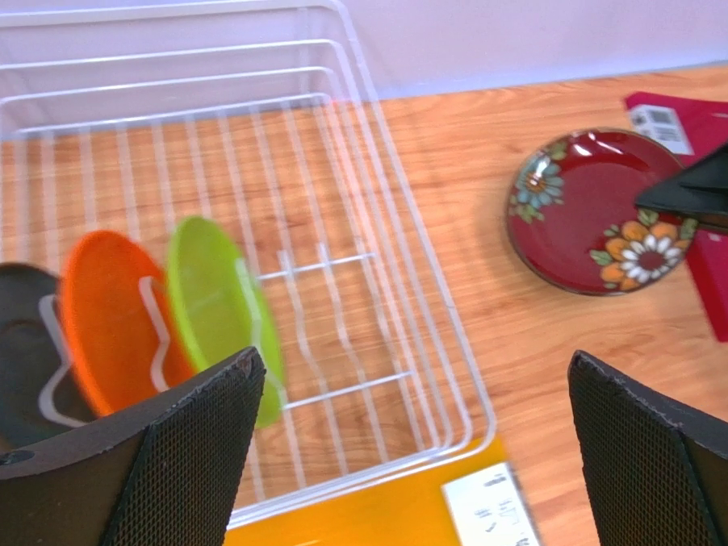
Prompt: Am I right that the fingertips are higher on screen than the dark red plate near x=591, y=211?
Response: No.

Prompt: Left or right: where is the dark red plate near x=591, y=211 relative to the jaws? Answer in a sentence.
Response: Pretty sure it's right.

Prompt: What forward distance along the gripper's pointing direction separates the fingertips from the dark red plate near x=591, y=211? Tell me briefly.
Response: Roughly 0.299 meters.

